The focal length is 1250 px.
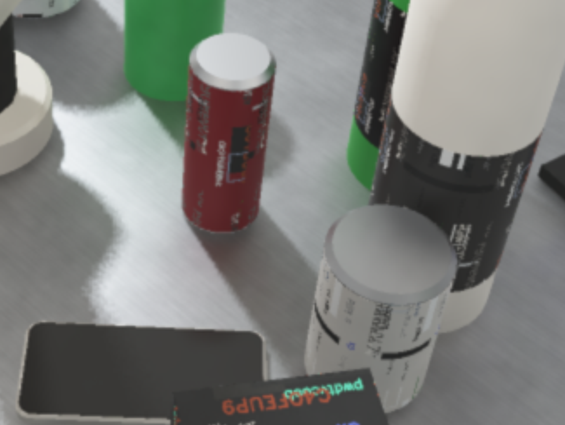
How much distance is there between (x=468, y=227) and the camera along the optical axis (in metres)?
0.727

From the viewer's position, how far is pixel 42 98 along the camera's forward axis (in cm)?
86.3

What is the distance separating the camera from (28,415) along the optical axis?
28.22 inches

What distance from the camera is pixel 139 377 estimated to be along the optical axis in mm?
742

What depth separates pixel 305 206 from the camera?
2.836 ft
